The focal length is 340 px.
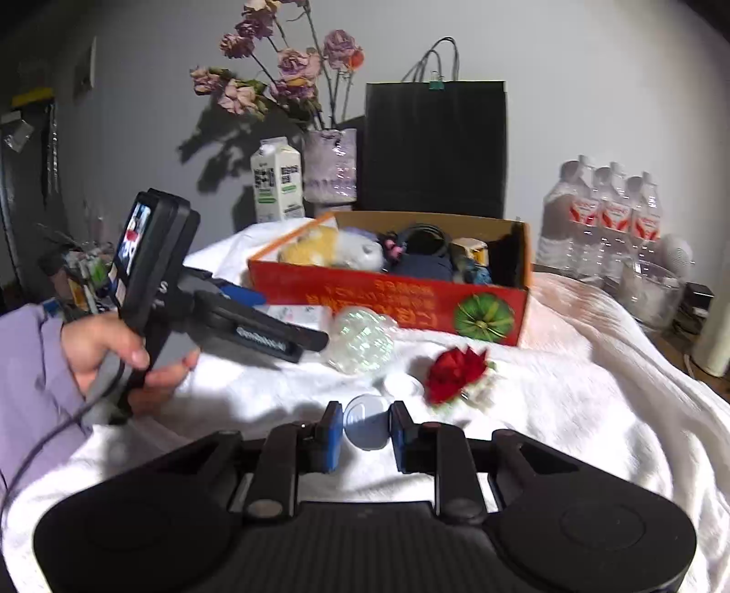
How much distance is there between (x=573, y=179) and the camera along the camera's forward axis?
48.7cm

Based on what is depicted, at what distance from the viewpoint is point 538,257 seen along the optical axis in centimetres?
59.6

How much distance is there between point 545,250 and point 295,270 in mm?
483

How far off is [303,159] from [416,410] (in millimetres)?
572

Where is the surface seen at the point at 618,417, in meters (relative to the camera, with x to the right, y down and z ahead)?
(0.211, 0.074, 0.220)

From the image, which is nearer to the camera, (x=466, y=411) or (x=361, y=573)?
(x=361, y=573)

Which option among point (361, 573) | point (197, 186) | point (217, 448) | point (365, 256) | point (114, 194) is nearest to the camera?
point (361, 573)

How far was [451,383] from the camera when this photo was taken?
9.77 inches

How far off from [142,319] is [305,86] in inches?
19.00

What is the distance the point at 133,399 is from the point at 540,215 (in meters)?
0.669

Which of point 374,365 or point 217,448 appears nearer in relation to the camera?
point 217,448

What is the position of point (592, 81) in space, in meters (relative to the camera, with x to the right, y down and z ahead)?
(0.397, -0.435, 0.375)

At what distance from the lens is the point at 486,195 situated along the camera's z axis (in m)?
0.486

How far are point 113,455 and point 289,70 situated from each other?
57.8 centimetres

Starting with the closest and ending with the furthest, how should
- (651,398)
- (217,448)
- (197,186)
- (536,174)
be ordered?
(217,448), (651,398), (536,174), (197,186)

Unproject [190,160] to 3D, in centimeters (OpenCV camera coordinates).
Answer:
(-57.8, -54.8, 89.8)

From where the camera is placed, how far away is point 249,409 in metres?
0.257

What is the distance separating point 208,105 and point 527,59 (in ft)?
2.803

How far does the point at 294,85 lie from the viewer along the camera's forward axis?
0.445 m

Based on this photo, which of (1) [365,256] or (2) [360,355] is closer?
(2) [360,355]

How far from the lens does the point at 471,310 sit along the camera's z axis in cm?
30.7

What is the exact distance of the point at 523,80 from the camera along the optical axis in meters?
0.439

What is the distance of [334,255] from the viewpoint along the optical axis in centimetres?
44.0
